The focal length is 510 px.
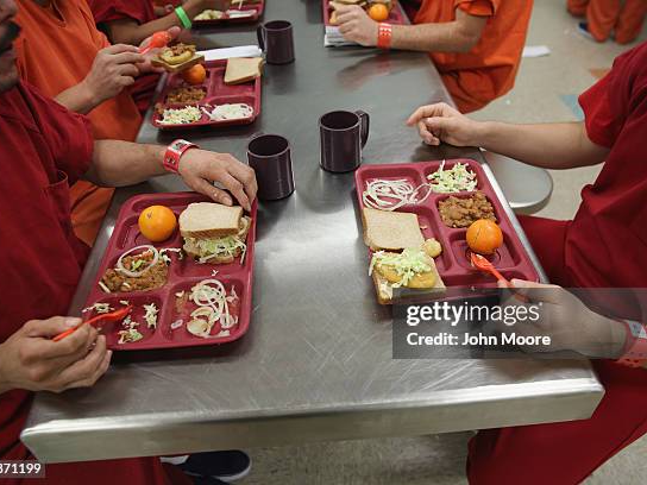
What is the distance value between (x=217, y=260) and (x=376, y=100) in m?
0.87

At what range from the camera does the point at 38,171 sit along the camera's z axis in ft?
3.76

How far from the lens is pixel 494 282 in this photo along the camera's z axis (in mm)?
1044

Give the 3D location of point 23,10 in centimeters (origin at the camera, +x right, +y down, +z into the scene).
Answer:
(-88, -68, 150)

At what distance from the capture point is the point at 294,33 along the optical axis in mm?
2188

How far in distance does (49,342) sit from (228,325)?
0.31 m

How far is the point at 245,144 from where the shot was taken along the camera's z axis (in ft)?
5.09

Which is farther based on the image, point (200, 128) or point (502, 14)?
point (502, 14)

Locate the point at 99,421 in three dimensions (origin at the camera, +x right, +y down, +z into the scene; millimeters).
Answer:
(-382, 305, 870)

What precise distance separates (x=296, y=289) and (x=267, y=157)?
363mm

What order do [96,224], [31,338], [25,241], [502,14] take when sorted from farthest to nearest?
1. [502,14]
2. [96,224]
3. [25,241]
4. [31,338]

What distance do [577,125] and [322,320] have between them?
94cm

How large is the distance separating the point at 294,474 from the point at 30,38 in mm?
1597

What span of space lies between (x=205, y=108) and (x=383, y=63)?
27.6 inches

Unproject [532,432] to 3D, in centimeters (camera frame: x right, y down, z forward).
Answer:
(49, 44, 119)

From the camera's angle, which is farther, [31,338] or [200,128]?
[200,128]

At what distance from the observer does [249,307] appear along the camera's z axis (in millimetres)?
1010

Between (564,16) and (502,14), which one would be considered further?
(564,16)

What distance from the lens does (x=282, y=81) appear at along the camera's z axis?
1.86m

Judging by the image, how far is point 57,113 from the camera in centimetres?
128

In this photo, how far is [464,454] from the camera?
1.74 meters

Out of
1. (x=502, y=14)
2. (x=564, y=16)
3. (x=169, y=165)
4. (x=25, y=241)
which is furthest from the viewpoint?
(x=564, y=16)

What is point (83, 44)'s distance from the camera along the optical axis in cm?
168
